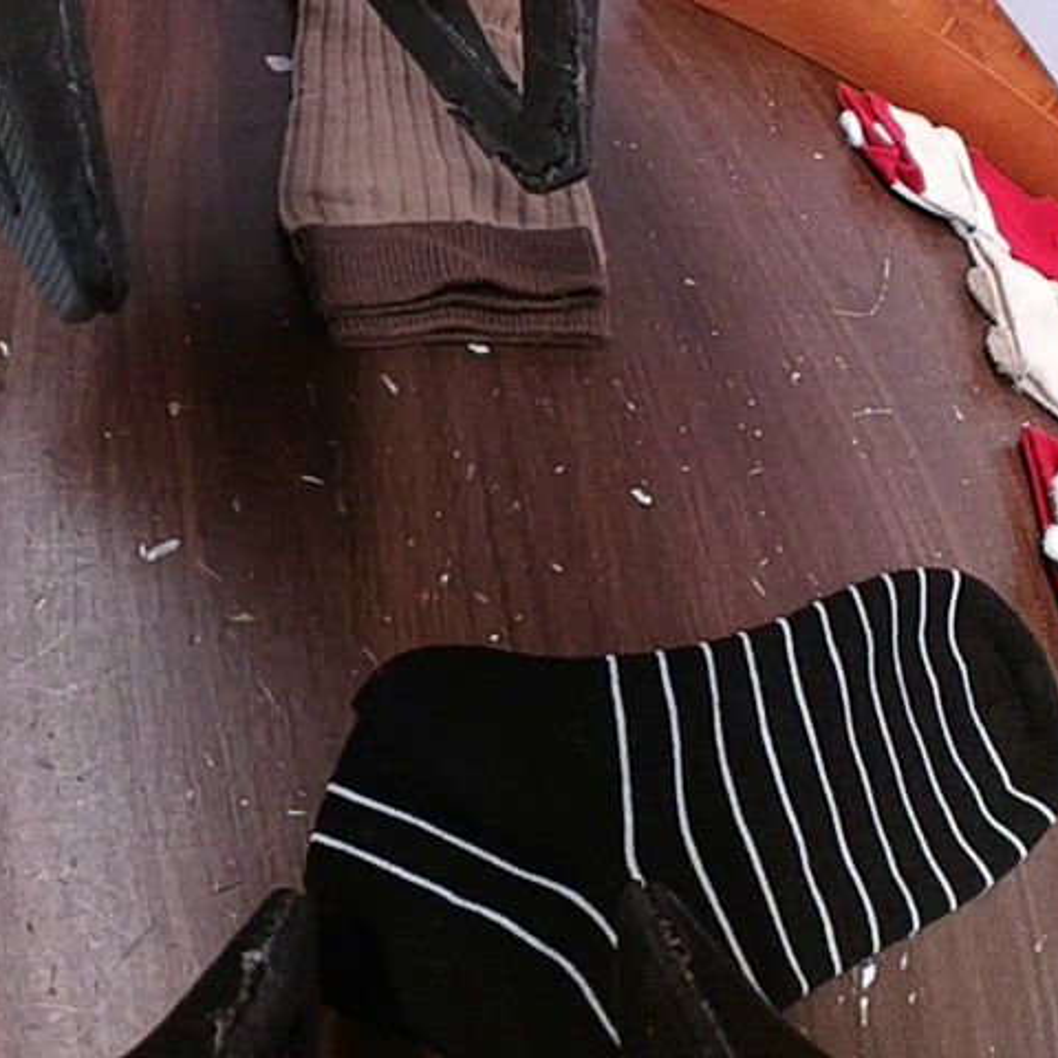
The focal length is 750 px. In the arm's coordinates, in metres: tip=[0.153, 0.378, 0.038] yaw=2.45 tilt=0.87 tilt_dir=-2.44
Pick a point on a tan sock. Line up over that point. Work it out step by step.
Tan sock: at (419, 243)
Spot straight below the gripper: (440, 913)
Gap right in the picture ≈ -0.005 m
Gap up in the picture ≈ 0.141 m
Picture right, in the arm's axes = (cos(yaw), sin(yaw)) = (cos(2.45), sin(2.45)) = (-0.770, 0.638)
Picture up, in the arm's axes = (-sin(yaw), cos(yaw)) = (-0.638, -0.770)
Move = gap right × picture right + gap up × picture up = -0.005 × (-0.770, 0.638) + 0.141 × (-0.638, -0.770) = (-0.086, -0.112) m
Target = tip + move = (0.153, 0.378) + (-0.086, -0.112) = (0.067, 0.266) m
Length of the move = √((-0.086)² + (-0.112)²) = 0.141 m
Lined up already (within 0.02 m)? 0.141 ≥ 0.02, so no
